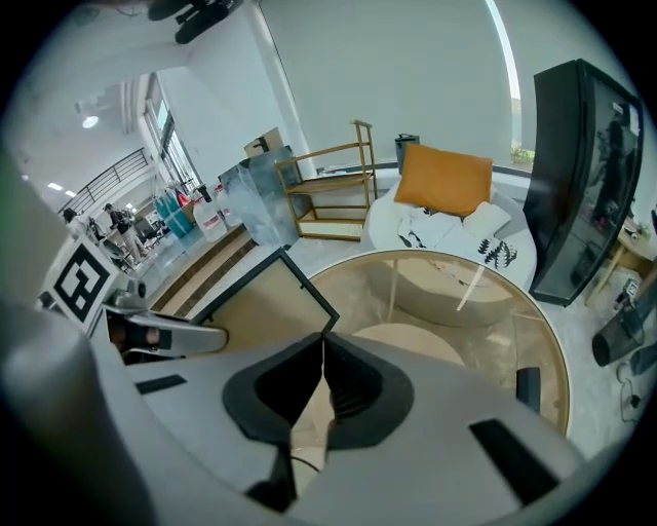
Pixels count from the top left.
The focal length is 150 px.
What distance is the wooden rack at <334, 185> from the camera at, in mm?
Roughly 938 mm from the viewpoint.

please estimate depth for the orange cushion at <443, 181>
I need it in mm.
It's about 674 mm away.

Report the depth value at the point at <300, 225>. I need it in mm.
Around 1322 mm.

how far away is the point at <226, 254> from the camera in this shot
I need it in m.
About 1.44 m from the camera.

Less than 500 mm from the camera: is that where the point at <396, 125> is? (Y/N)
N

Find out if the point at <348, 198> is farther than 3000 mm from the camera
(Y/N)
N

